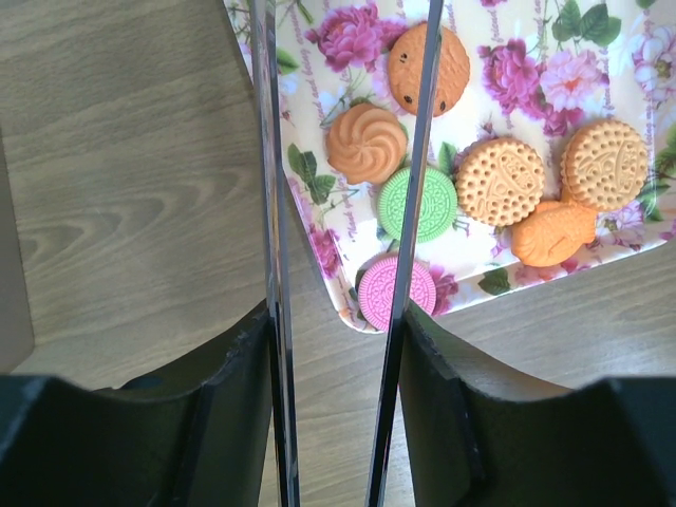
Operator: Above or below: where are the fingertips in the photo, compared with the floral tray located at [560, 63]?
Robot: Below.
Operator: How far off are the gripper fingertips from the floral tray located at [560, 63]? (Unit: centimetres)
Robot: 17.7 centimetres.
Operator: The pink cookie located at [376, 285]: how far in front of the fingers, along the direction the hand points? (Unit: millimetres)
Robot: 57 millimetres.
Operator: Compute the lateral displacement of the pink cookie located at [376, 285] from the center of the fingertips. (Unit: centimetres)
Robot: Right 2.2 centimetres.
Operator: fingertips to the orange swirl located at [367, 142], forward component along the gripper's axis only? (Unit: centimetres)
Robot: 9.6 centimetres.
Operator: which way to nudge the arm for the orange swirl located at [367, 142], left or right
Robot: Right.
